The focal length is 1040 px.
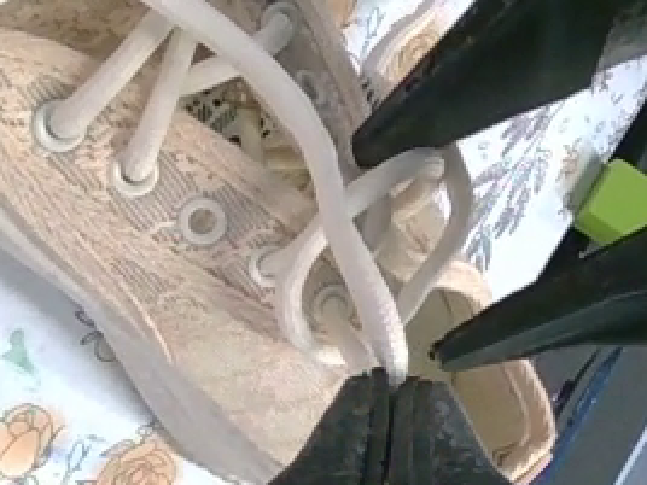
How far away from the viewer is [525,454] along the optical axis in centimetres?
25.7

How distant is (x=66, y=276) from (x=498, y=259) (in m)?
0.201

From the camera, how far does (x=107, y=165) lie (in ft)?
0.623

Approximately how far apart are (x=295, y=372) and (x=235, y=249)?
31 mm

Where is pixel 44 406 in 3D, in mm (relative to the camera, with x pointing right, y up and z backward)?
(-68, -41, -263)

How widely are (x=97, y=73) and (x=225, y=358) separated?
63mm

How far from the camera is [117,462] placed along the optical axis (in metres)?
0.283

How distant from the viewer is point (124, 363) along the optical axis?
0.854 ft

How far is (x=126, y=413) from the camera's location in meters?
0.280

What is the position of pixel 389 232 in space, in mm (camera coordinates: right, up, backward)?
(13, 2, -201)

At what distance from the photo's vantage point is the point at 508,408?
0.260 m

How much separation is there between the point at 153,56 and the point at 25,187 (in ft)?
0.104

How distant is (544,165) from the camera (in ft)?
1.228

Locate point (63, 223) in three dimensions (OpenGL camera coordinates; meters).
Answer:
(-0.046, 0.003, -0.191)

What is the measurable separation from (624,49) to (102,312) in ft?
0.378

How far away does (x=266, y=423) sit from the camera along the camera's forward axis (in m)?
0.224

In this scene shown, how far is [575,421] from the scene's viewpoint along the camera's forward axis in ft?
1.435
